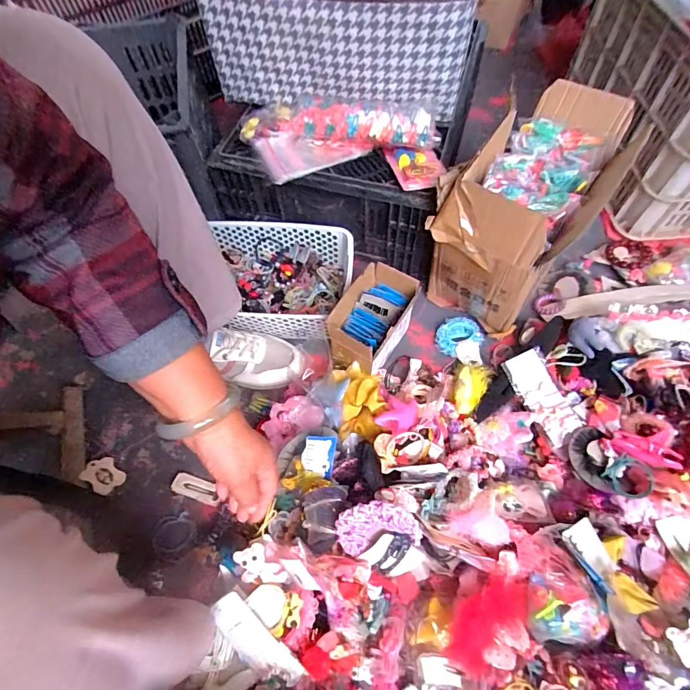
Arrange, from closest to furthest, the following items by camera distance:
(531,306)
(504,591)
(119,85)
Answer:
(119,85)
(504,591)
(531,306)

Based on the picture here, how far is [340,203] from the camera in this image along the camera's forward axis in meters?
0.689

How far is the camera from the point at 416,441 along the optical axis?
51.9cm

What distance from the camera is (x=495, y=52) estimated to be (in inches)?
50.39

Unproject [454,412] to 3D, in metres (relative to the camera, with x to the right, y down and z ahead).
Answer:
(0.166, 0.101, 0.604)

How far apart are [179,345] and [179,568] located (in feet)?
1.243

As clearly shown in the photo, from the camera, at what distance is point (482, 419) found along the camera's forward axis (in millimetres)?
622

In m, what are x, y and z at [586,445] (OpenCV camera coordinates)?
(0.345, 0.144, 0.566)

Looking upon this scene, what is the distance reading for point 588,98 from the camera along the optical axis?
25.03 inches

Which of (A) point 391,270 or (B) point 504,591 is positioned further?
(A) point 391,270

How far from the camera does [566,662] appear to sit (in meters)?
0.445

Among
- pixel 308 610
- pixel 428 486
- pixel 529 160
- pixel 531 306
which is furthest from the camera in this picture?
pixel 531 306

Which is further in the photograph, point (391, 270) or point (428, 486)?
point (391, 270)

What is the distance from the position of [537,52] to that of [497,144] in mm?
1008

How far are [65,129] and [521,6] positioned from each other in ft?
4.517

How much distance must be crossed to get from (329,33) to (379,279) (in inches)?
14.29

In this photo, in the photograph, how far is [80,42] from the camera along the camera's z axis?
1.109 ft

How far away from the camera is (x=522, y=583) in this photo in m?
0.464

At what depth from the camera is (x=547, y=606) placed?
43.6 centimetres

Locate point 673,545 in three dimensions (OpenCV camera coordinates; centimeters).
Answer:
(40.1, 24.5, 47.9)

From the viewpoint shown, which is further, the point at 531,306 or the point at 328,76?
the point at 531,306

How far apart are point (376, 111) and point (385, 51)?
78 millimetres

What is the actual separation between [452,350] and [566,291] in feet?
0.840
